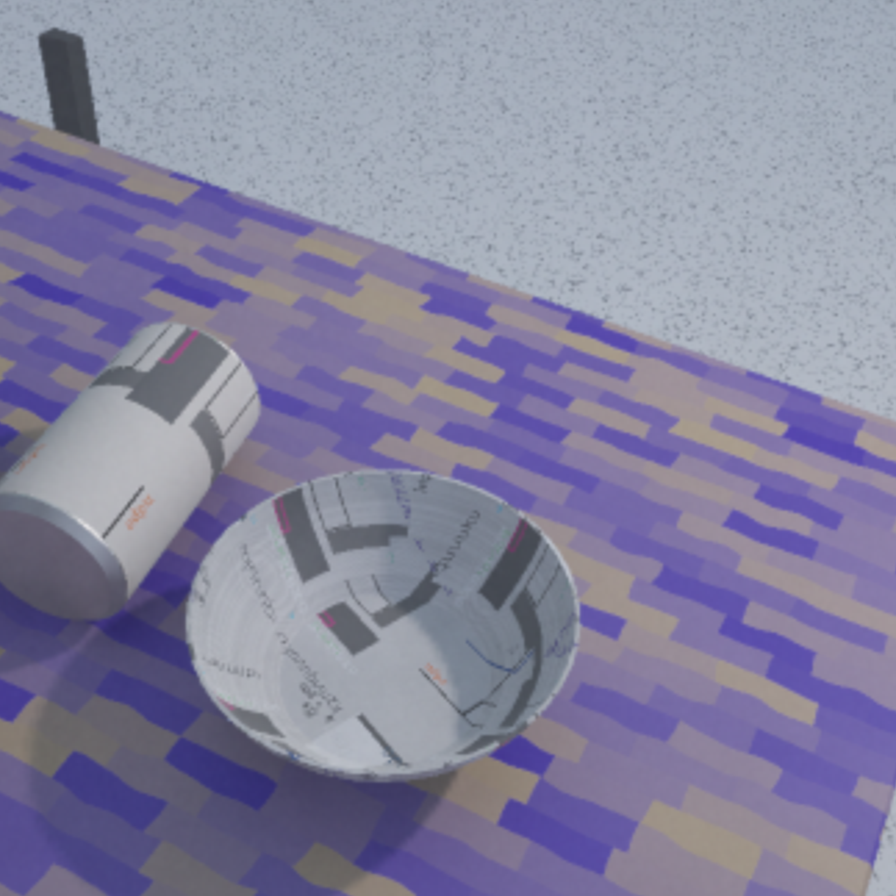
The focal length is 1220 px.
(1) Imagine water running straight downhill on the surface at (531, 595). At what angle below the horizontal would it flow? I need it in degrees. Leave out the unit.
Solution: 55
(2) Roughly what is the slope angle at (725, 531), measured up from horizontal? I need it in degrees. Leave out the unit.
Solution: 0
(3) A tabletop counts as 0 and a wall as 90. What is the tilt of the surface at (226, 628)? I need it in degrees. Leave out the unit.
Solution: 55
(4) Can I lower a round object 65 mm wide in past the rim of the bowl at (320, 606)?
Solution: Yep.
